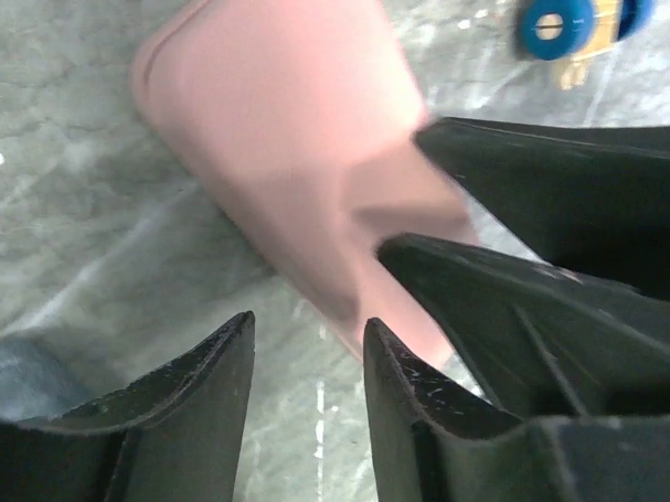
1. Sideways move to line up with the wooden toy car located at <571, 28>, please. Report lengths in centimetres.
Estimate: 10 cm to the right.
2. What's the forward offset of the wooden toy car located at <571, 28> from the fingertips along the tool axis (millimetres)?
About 115 mm.
